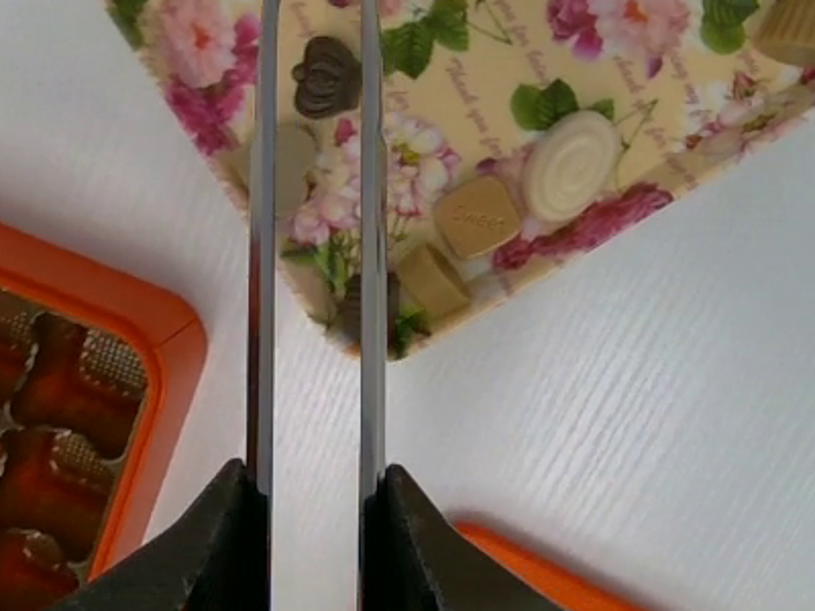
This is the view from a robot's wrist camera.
How far should the jaws open to grab the tan chocolate at (475, 216)?
I'd estimate 2.6 centimetres.
I'd like the distance from the camera to the floral tray.
Its depth is about 25.4 centimetres.
What's the distance from my viewpoint to the tan chocolate at (475, 216)?
Its depth is about 26.6 centimetres.
